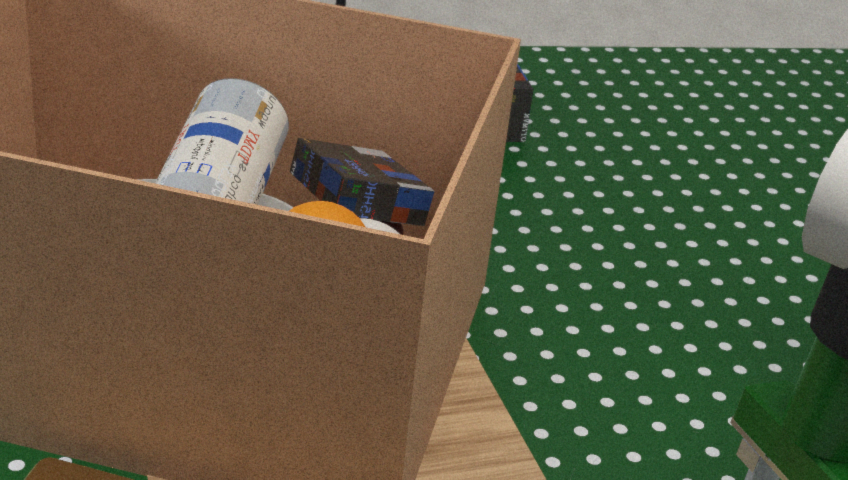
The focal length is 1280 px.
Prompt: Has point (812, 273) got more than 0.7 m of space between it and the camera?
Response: Yes

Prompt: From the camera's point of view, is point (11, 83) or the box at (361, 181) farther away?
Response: Point (11, 83)

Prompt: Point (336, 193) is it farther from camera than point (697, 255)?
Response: No

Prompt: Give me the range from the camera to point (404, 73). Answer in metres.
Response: Roughly 0.977 m

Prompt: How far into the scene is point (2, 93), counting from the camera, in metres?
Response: Roughly 1.016 m

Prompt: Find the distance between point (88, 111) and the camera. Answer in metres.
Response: Roughly 1.061 m

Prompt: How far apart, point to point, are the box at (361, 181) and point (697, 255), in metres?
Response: Roughly 0.381 m

